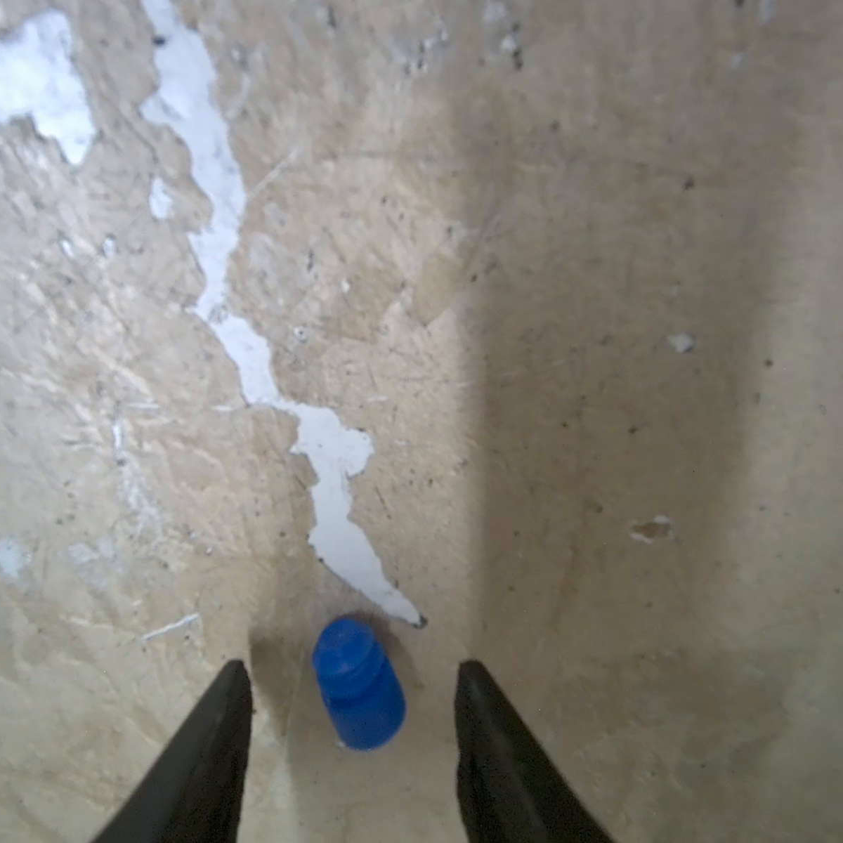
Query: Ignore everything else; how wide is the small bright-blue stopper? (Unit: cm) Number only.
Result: 1.5
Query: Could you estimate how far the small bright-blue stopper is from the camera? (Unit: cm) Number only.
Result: 9.2
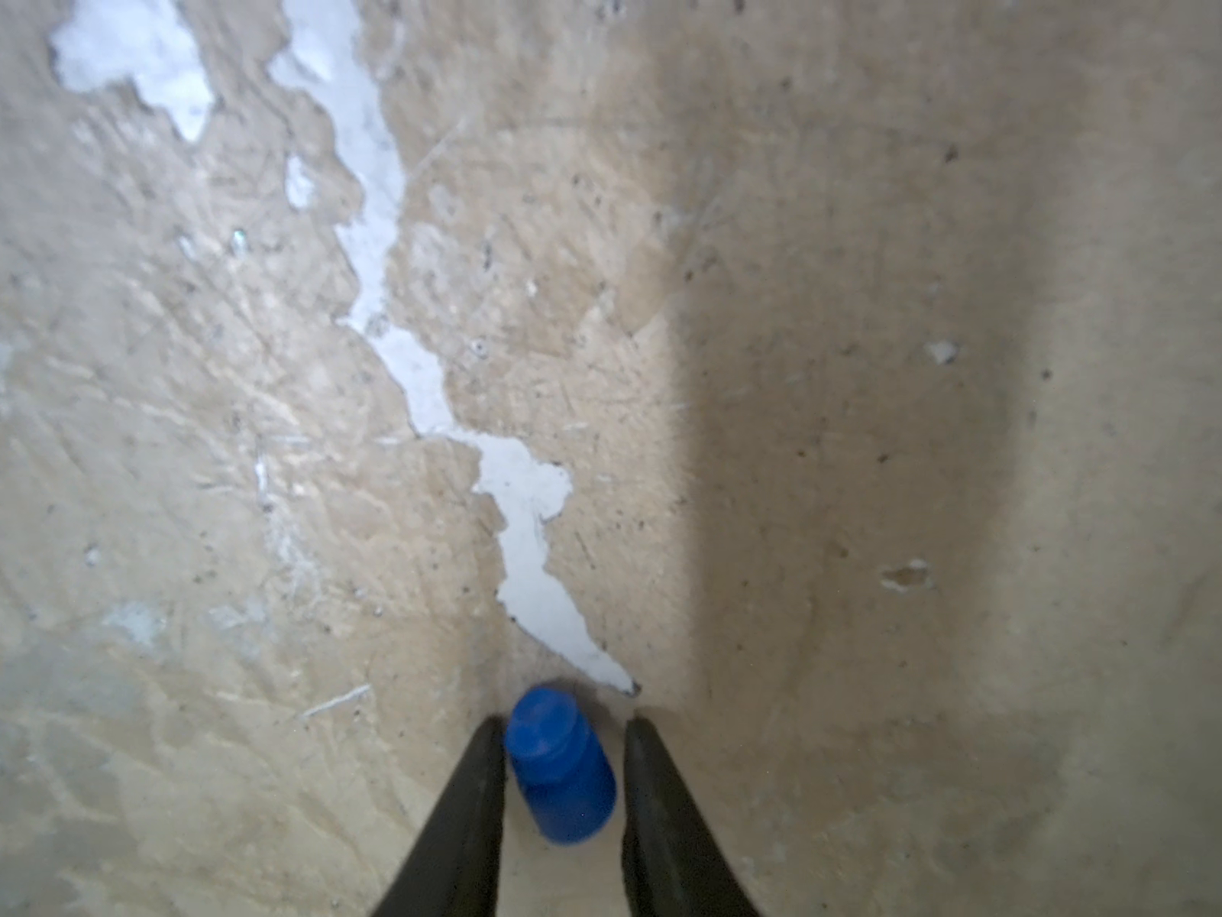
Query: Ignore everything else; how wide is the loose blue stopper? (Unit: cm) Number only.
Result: 1.5
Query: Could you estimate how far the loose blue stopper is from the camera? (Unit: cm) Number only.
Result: 8.3
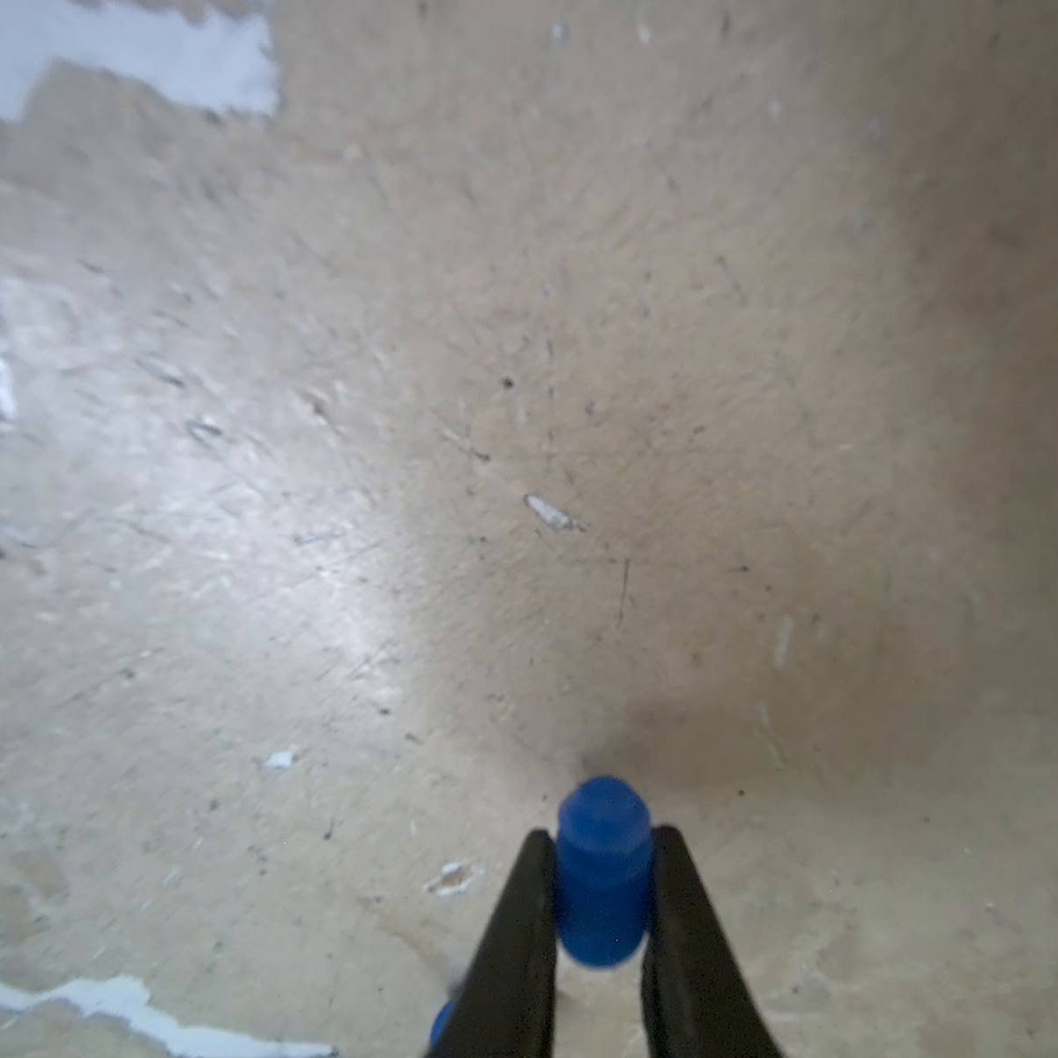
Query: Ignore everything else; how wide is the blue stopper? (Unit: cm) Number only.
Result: 1.3
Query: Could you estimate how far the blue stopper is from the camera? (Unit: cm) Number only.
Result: 8.2
